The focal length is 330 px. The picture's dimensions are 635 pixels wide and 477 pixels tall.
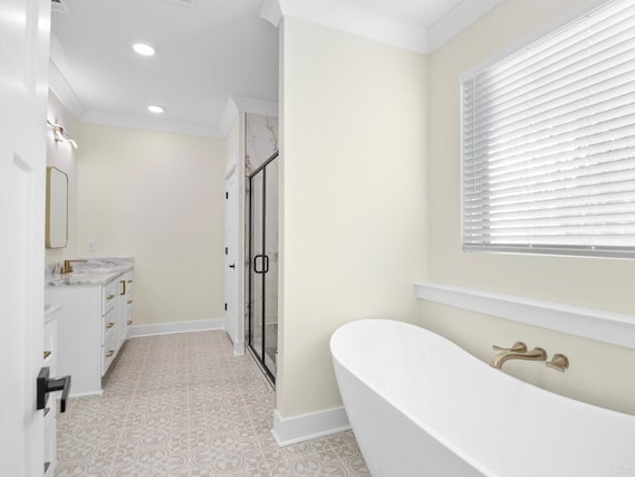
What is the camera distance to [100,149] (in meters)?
3.83

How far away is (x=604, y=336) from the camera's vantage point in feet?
4.54

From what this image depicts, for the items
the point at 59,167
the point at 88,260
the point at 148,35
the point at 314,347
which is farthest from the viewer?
the point at 88,260

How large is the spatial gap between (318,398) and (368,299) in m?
0.67

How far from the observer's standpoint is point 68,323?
2430 millimetres

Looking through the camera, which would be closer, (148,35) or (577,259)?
(577,259)

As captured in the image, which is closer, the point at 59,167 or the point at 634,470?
the point at 634,470

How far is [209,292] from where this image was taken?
4.32 metres

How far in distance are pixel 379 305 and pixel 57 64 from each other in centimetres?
324

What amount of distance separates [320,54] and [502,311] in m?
1.81

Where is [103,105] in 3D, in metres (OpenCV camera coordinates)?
(-2.35, -1.45, 3.61)

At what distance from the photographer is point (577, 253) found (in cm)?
153

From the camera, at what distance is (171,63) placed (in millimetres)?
2745

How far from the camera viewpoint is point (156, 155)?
4.09 m

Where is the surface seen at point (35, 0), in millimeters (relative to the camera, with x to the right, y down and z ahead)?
(-585, -492, 680)

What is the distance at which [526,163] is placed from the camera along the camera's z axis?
5.77 ft

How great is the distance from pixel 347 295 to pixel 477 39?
172cm

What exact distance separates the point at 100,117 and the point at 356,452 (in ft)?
13.9

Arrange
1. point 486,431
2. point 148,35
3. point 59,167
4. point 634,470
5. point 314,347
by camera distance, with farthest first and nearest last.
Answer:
1. point 59,167
2. point 148,35
3. point 314,347
4. point 486,431
5. point 634,470

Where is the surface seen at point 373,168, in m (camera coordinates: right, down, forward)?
(0.37, -0.46, 2.20)

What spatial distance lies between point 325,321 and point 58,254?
2837 millimetres

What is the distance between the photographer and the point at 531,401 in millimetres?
1410

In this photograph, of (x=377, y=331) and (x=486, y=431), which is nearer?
(x=486, y=431)
